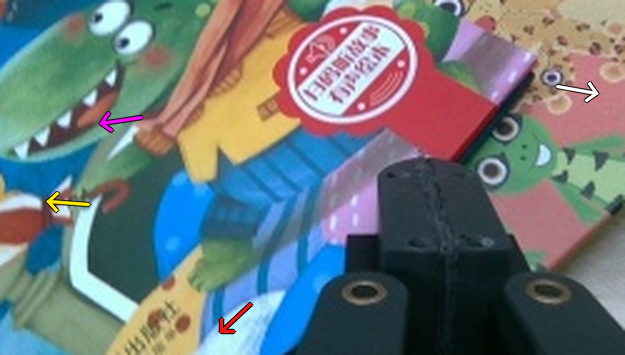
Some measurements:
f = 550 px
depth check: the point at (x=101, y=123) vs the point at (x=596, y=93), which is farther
point at (x=101, y=123)
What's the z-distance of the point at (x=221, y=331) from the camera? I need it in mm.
108
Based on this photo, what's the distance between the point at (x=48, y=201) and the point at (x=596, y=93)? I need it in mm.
128
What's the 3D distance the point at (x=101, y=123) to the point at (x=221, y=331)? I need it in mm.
64
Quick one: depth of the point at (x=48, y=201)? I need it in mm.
135
